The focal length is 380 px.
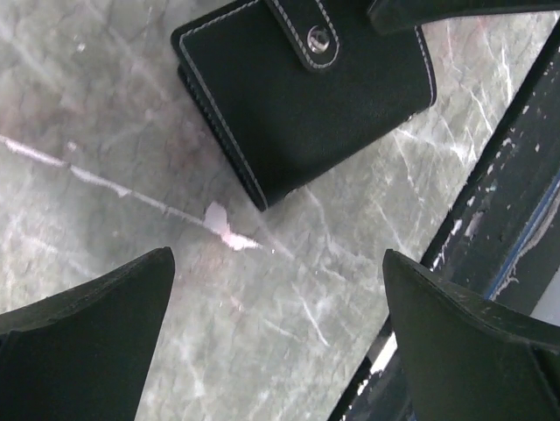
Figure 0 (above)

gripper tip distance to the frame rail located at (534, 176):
20.1 cm.
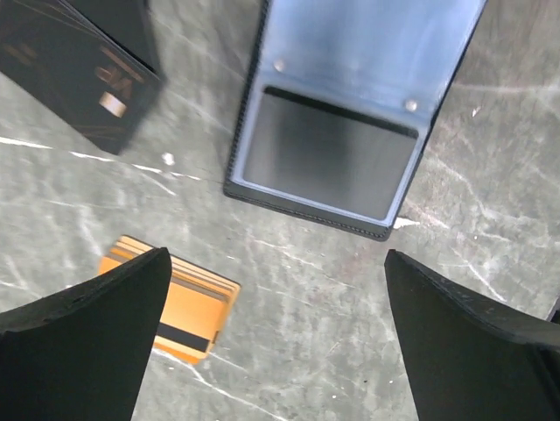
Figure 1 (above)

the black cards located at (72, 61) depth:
20.2 cm.
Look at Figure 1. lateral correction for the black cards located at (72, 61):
Left by 11.4 cm.
